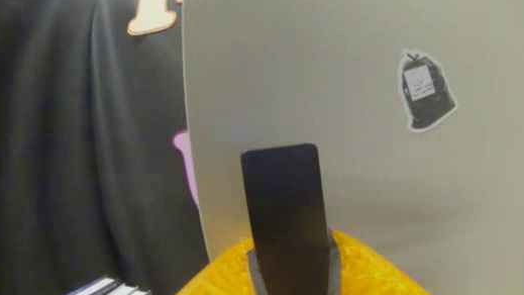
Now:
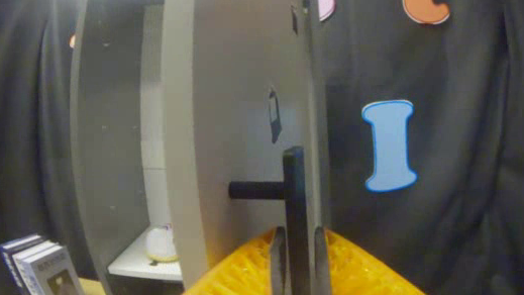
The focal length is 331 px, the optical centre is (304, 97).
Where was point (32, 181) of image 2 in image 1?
[95, 197]
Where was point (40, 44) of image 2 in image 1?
[90, 31]
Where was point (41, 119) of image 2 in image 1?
[101, 121]
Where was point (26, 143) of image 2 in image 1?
[84, 152]
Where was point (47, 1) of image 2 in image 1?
out of view
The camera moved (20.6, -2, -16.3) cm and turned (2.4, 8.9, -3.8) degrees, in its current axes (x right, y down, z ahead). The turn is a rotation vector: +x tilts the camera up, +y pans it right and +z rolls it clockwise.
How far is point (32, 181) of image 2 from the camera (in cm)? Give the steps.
Same point in image 1: (95, 197)
Lens distortion: too large to triangulate
Depth ≈ 80.3 cm
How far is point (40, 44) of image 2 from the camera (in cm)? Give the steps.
Same point in image 1: (90, 31)
Lens distortion: too large to triangulate
Depth ≈ 90.8 cm
